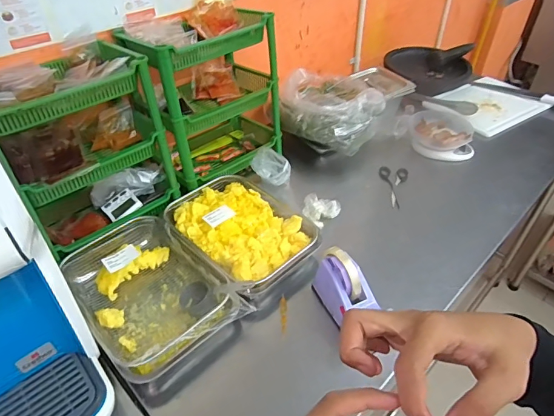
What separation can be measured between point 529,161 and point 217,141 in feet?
2.778

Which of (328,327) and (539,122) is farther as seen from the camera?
(539,122)

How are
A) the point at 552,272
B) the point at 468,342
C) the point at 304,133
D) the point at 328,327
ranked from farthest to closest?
the point at 552,272, the point at 304,133, the point at 328,327, the point at 468,342

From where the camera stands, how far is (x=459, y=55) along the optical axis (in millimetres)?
1381

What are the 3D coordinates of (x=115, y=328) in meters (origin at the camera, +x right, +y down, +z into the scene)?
(-0.267, 0.200, 0.662)

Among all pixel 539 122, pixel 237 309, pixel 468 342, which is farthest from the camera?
pixel 539 122

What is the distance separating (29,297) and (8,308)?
2.4cm

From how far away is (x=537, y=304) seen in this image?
1.770m

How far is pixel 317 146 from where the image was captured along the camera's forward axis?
106.7cm

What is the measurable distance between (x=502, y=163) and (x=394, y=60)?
1.832ft

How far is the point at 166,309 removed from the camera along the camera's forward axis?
2.304ft

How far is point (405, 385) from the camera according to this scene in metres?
0.242

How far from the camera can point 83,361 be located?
1.813ft

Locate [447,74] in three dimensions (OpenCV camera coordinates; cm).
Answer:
(59.3, -46.4, 139.7)

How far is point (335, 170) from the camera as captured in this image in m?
1.100

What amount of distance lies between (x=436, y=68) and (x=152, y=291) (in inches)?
47.95

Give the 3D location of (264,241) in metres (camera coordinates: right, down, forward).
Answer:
(-0.024, 0.065, 0.770)

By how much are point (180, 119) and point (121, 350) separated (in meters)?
0.441

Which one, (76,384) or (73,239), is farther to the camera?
(73,239)

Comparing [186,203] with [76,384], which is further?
[186,203]

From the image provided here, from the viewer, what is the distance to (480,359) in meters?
0.262

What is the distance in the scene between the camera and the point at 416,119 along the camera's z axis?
1114mm

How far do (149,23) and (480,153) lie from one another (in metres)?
0.883
